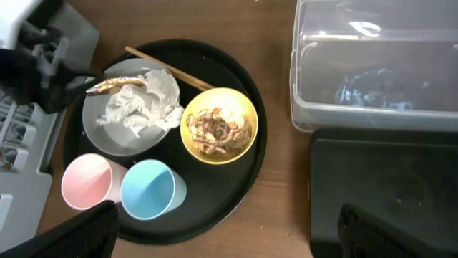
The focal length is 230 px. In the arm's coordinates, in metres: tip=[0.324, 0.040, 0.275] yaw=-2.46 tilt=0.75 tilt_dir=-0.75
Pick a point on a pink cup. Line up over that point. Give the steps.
Pink cup: pixel (94, 174)
Going straight down, the gripper lands at: (251, 207)
Offset right in the image ≈ -0.233 m
Offset up in the image ≈ 0.045 m
Image right, in the arm's axes = (cos(yaw), sin(yaw)) = (cos(-2.46), sin(-2.46)) = (-0.777, -0.630)
Image up, in the arm's axes = (-sin(yaw), cos(yaw)) = (0.630, -0.777)
Move = offset right × image right + offset up × image up = -0.233 × (-0.777, -0.630) + 0.045 × (0.630, -0.777) = (0.209, 0.112) m
Goal = tip + move = (0.324, 0.040) + (0.209, 0.112) = (0.533, 0.152) m
Length of the move = √(0.209² + 0.112²) = 0.237 m
Lined up before the move (within 0.02 m)? 0.237 ≥ 0.02, so no
